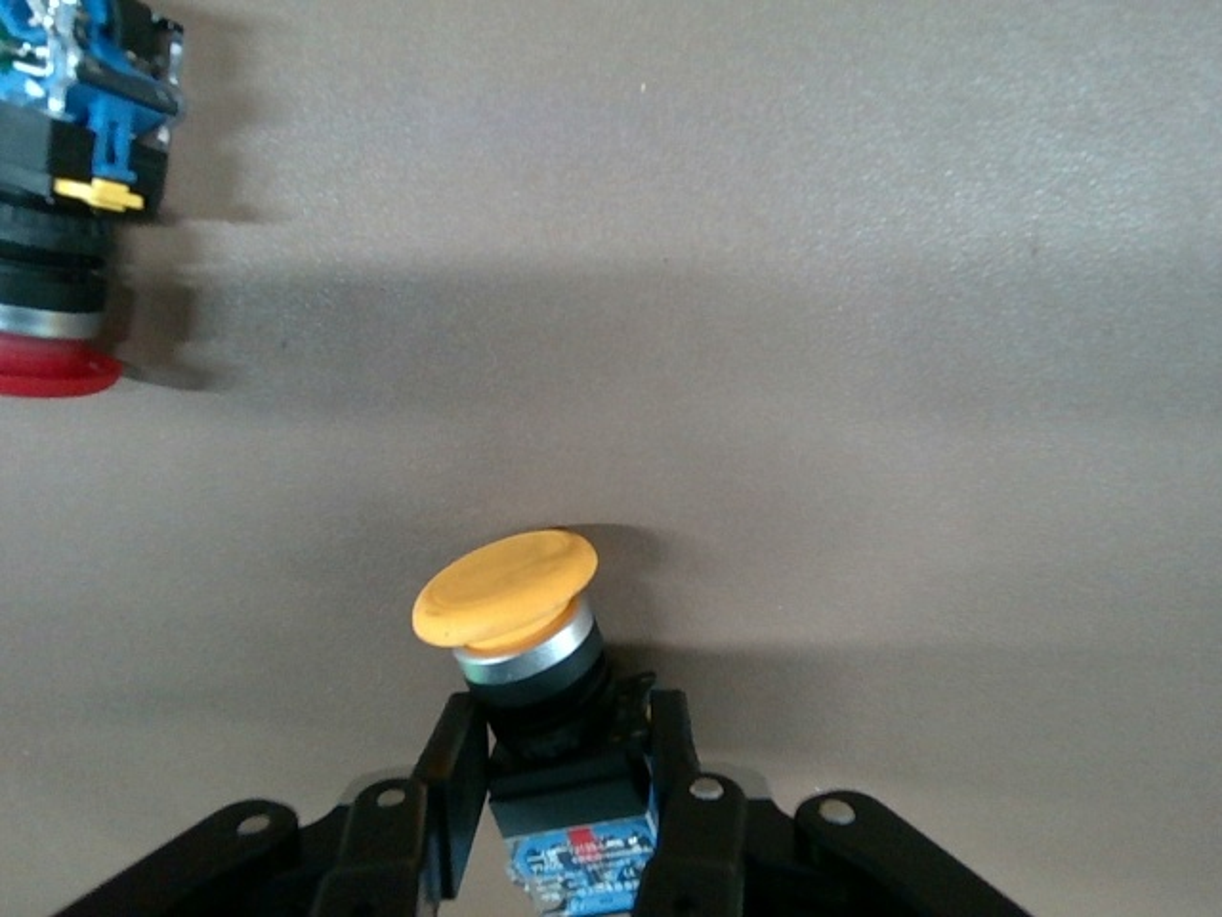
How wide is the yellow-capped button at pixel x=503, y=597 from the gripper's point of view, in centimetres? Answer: 3.8 centimetres
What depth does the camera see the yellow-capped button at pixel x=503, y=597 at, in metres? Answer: 0.140 metres
